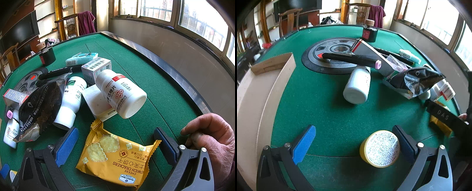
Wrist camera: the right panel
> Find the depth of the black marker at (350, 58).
~16.0 centimeters.
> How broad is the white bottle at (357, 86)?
~3.2 centimeters.
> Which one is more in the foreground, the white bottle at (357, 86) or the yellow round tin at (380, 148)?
The yellow round tin.
